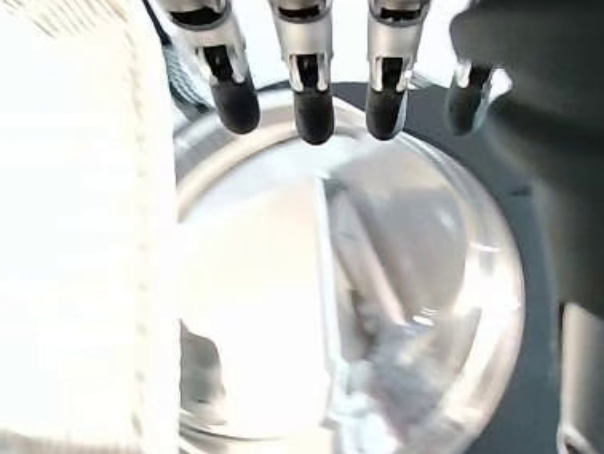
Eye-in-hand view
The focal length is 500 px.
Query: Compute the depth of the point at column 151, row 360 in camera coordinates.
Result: 25 centimeters
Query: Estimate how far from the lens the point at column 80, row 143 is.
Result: 33 centimeters
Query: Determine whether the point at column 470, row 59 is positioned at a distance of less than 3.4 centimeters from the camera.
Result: No
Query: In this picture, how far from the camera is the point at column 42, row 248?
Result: 29 centimeters
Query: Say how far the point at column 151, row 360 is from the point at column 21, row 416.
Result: 6 centimeters
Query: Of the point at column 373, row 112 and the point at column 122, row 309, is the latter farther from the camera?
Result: Yes
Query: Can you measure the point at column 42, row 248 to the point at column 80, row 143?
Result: 8 centimeters
